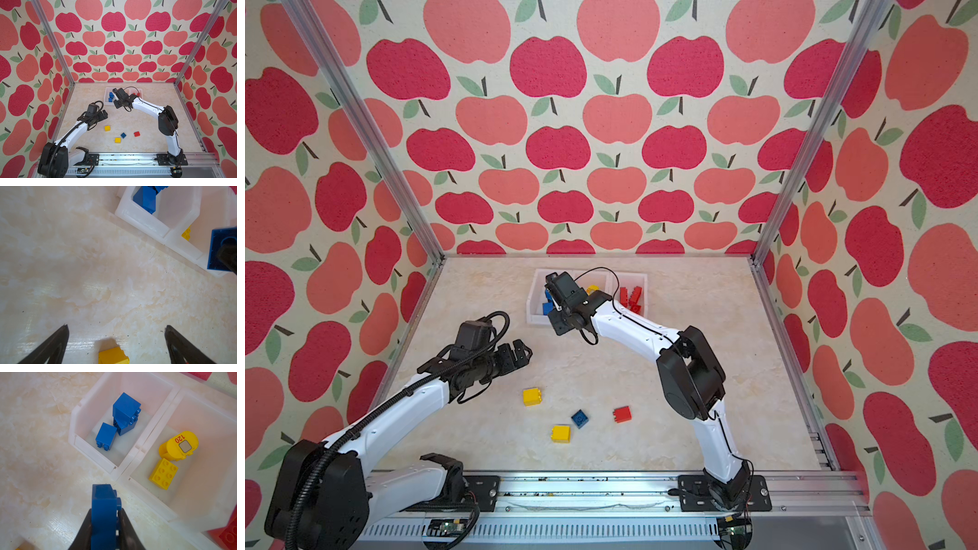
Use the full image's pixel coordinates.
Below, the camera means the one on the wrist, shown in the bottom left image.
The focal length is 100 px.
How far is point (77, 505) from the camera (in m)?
0.21
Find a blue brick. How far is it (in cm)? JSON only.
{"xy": [103, 495], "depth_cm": 8.1}
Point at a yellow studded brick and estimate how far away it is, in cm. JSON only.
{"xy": [163, 473], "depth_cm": 19.0}
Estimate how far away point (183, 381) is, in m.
0.26
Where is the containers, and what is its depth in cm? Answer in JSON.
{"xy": [116, 470], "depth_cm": 17.2}
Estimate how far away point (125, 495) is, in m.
0.21
